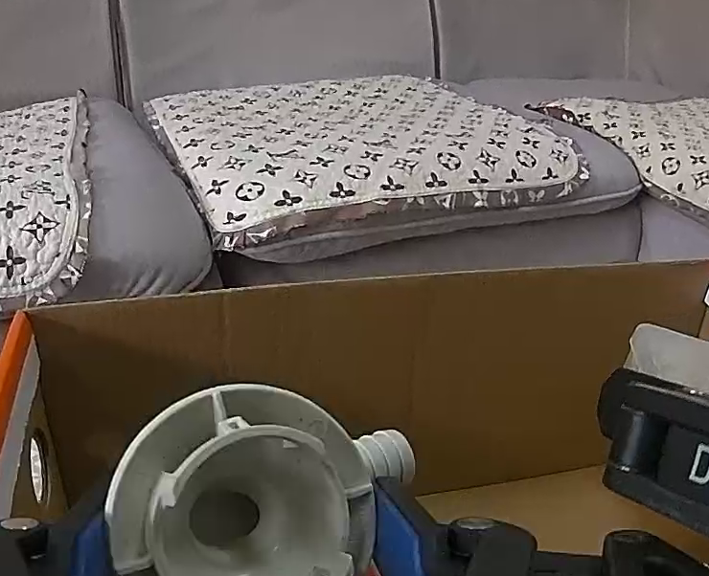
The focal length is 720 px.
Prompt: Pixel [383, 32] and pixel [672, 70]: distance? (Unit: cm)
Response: around 64.1 cm

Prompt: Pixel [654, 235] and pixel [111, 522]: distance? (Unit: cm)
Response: around 91.5 cm

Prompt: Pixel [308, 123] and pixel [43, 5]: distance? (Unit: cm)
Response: around 50.2 cm

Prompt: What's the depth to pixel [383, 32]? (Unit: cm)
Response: around 123.5 cm

